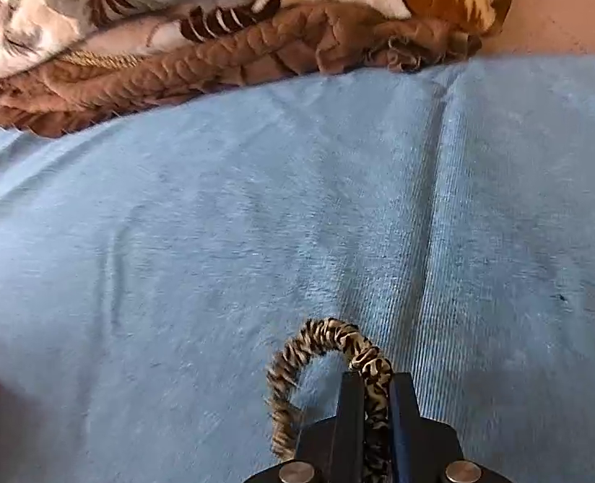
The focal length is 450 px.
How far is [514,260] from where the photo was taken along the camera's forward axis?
0.16 meters

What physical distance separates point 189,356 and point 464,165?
0.16 meters

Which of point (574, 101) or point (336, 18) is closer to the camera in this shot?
point (574, 101)

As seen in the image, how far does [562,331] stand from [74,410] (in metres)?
0.21

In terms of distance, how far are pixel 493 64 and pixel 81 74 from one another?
0.38 m

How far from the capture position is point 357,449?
0.276 ft

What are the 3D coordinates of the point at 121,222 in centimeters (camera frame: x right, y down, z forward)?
(-11.2, -1.3, 26.6)

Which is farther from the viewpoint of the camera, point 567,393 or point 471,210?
point 471,210

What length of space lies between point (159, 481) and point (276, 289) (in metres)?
0.09

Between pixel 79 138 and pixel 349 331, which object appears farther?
pixel 79 138

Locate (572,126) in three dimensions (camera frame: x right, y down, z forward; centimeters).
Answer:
(14.6, -6.6, 20.2)

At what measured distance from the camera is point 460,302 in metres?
0.16

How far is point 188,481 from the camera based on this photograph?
0.471ft

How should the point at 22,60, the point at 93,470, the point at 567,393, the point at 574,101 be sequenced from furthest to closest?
the point at 22,60 > the point at 574,101 > the point at 93,470 > the point at 567,393

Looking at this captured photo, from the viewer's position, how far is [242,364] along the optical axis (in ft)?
0.56

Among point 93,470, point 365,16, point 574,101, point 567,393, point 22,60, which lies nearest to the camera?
point 567,393

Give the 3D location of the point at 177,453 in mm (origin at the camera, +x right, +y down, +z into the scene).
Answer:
(-49, 79, 152)

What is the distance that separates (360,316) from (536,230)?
82 millimetres

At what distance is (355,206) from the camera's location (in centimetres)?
20.8

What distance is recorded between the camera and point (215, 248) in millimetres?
219

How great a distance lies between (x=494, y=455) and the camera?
0.12 metres

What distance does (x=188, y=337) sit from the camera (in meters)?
0.19

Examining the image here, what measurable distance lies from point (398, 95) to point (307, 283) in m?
0.15
